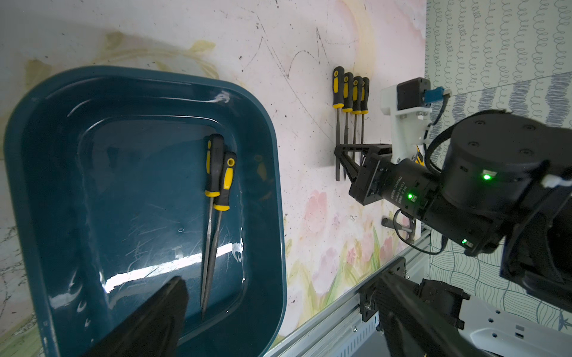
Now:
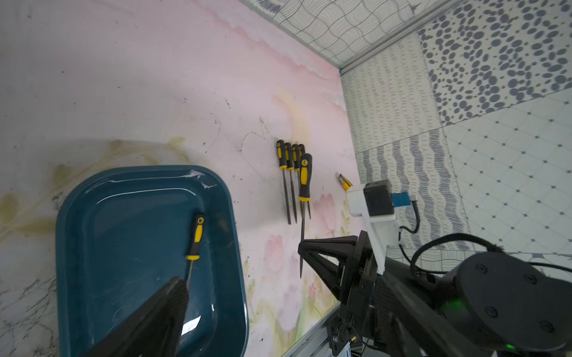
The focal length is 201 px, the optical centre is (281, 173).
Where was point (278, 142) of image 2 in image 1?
[336, 70]
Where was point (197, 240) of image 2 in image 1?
[226, 187]
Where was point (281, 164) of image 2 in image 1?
[335, 102]
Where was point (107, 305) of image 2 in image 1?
[119, 255]
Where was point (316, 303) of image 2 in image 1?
[353, 269]
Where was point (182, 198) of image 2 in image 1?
[210, 132]
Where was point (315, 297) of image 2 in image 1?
[352, 263]
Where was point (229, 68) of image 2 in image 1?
out of view
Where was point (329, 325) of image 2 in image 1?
[362, 292]
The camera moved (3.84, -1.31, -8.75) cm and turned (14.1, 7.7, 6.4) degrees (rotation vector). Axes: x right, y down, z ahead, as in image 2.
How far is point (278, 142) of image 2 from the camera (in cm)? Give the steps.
Match in image 1: (336, 70)
Lens distortion: small, but non-square pixels can throw off triangulation
Depth ≈ 45.7 cm
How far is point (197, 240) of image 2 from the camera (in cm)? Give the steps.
Match in image 1: (226, 187)
Lens distortion: small
Corrected for the turn = (226, 187) rotated by (-14.1, -7.7, -6.4) degrees = (197, 249)
Shift in y = 249 - 240 = 9 px, too small to triangulate
Depth ≈ 28.6 cm
